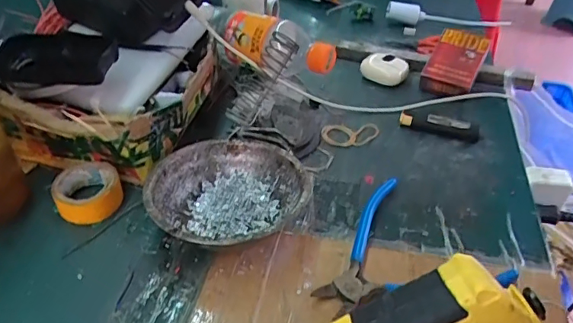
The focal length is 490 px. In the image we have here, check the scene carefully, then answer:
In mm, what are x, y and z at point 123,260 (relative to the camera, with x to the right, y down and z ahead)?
(-128, 78, 385)

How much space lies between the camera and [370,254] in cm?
39.2

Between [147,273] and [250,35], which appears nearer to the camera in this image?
[147,273]

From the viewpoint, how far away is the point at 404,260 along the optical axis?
38.7cm

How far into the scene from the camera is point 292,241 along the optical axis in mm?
400

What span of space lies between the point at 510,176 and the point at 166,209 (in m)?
0.318

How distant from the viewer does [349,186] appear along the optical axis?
0.451 metres

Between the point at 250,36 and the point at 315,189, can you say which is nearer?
the point at 315,189

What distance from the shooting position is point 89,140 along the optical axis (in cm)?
42.1

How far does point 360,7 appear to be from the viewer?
28.72 inches

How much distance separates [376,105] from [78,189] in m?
0.324

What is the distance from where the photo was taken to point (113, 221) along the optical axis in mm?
415

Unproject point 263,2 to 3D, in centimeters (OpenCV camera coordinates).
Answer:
(-3.0, -20.3, 62.9)

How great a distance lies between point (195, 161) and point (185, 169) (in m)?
0.012

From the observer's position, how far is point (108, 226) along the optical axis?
411 mm

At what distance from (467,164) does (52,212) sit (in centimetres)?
38.4

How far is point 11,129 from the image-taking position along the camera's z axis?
0.445 metres

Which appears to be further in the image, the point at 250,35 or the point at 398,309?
the point at 250,35

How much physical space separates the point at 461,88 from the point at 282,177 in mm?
256

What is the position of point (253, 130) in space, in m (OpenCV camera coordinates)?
(-0.032, -0.030, 0.481)

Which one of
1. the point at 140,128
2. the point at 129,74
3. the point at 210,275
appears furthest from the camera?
the point at 129,74

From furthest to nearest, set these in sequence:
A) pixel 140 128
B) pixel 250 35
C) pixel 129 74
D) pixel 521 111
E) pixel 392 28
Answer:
pixel 392 28
pixel 521 111
pixel 250 35
pixel 129 74
pixel 140 128

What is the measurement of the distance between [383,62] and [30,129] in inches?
15.14
